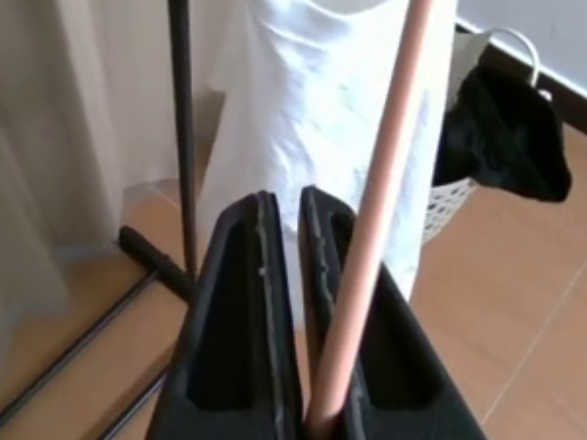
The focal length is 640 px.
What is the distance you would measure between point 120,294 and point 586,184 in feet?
3.54

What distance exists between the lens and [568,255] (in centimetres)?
143.0

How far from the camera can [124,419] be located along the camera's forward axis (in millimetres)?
1112

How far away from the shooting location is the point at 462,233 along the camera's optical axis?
1430 millimetres

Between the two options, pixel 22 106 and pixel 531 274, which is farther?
pixel 531 274

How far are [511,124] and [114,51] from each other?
2.247 feet

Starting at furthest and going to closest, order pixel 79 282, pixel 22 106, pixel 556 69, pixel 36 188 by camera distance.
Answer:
1. pixel 556 69
2. pixel 79 282
3. pixel 36 188
4. pixel 22 106

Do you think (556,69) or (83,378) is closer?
(83,378)

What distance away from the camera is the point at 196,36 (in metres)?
1.18

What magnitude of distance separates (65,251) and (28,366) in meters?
0.24

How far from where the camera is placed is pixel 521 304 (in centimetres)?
135.4

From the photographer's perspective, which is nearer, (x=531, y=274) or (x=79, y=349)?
(x=79, y=349)

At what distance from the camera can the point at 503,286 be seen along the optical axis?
1.37 metres

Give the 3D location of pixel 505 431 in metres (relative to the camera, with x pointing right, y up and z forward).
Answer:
(0.386, -0.388, 1.199)

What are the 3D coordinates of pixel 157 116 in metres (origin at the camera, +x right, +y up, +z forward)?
(-0.257, 0.195, 1.191)

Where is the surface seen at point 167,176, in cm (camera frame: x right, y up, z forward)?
(-27.4, 9.4, 136.5)

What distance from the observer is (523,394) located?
1.25m

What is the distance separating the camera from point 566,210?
58.87 inches

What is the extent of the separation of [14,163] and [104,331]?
1.262 feet

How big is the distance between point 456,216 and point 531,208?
177 mm

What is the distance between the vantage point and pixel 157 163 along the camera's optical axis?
131.3 cm

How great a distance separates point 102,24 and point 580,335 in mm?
1076

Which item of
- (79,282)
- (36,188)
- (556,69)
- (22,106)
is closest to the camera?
(22,106)
